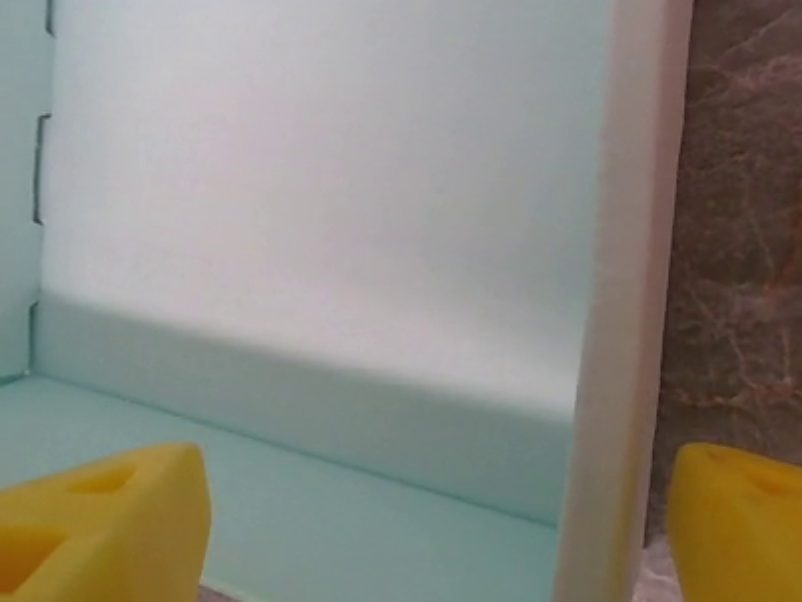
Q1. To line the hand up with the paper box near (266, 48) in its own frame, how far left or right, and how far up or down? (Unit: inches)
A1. left: 1.4 inches, then up: 1.2 inches

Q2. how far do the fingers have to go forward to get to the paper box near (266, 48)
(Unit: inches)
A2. 3.3 inches

